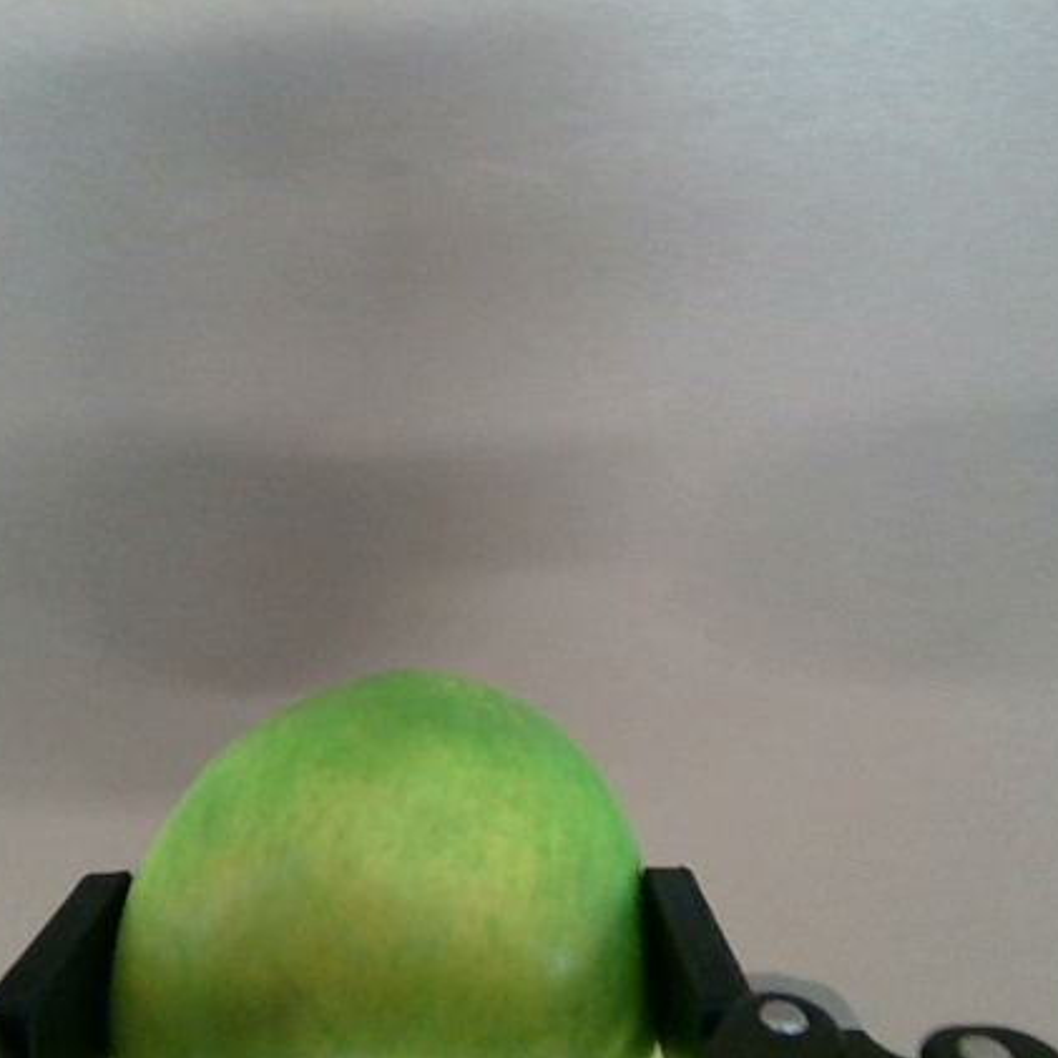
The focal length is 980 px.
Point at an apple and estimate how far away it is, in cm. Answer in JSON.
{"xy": [383, 933], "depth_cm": 11.3}
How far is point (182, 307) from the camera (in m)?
0.271
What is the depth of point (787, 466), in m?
0.273
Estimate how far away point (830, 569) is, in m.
0.285
